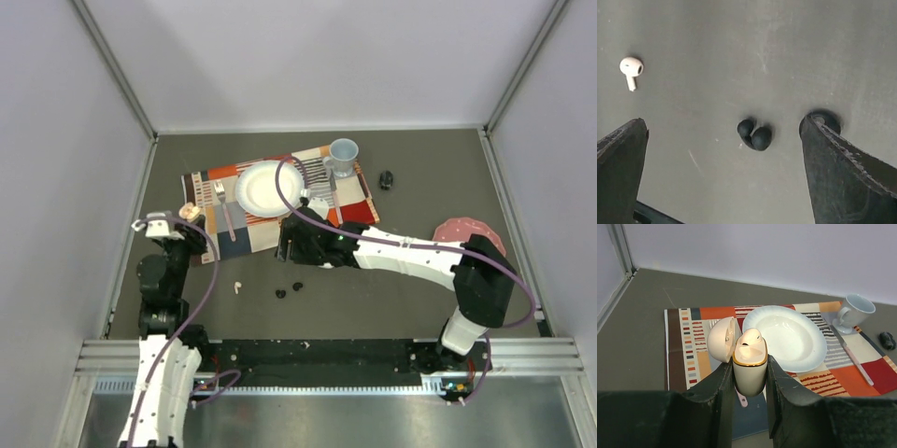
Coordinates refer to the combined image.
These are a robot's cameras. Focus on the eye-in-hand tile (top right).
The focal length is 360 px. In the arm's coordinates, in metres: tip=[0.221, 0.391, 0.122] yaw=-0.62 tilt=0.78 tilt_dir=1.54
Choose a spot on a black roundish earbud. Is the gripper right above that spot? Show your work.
Black roundish earbud: at (754, 134)
Where the gripper would land: (804, 72)
Gap right in the image ~ -0.033 m
Gap up in the image ~ -0.048 m
Image right, in the arm's axes = (cos(yaw), sin(yaw)) = (cos(-0.62), sin(-0.62)) = (0.814, -0.581)
Image up, in the arm's axes = (-sin(yaw), cos(yaw)) = (0.581, 0.814)
Move = gap right * image right + gap up * image up = -0.033 * (0.814, -0.581) + (-0.048) * (0.581, 0.814) = (-0.055, -0.020) m
Goal = tip + move = (0.221, 0.391) + (-0.055, -0.020) = (0.166, 0.371) m
Distance to move = sqrt((-0.055)**2 + (-0.020)**2) = 0.059 m
Lined up (within 0.02 m)? 0.059 >= 0.02, so no
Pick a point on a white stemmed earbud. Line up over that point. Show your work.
White stemmed earbud: at (630, 70)
Where the gripper would land: (804, 72)
Gap right in the image ~ -0.144 m
Gap up in the image ~ -0.013 m
Image right, in the arm's axes = (cos(yaw), sin(yaw)) = (cos(-0.62), sin(-0.62)) = (0.814, -0.581)
Image up, in the arm's axes = (-sin(yaw), cos(yaw)) = (0.581, 0.814)
Move = gap right * image right + gap up * image up = -0.144 * (0.814, -0.581) + (-0.013) * (0.581, 0.814) = (-0.125, 0.073) m
Goal = tip + move = (0.221, 0.391) + (-0.125, 0.073) = (0.096, 0.464) m
Distance to move = sqrt((-0.125)**2 + 0.073**2) = 0.145 m
Lined up already (within 0.02 m)? 0.145 >= 0.02, so no
